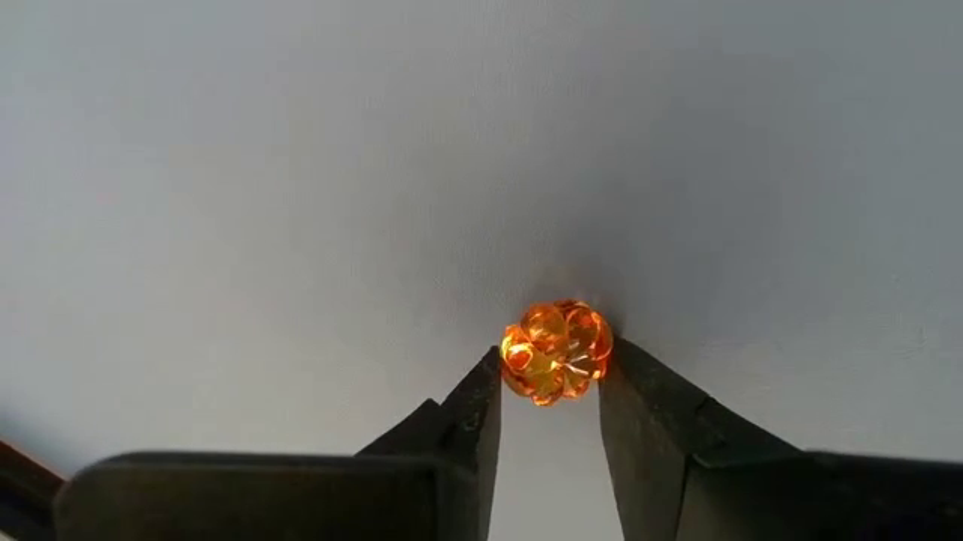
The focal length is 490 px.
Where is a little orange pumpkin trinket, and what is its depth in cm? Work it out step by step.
Location: (555, 350)
Edges: (548, 302), (565, 398)
Size in the image = √((565 - 548)² + (398 - 302)²) = 97 px
Physical size ≈ 2.1 cm
Depth = focal length × physical size / size in the image = 490 × 2.1 / 97 = 10.6 cm
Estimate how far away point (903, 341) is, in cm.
9.6
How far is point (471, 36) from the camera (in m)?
0.092
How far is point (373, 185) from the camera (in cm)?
10.7
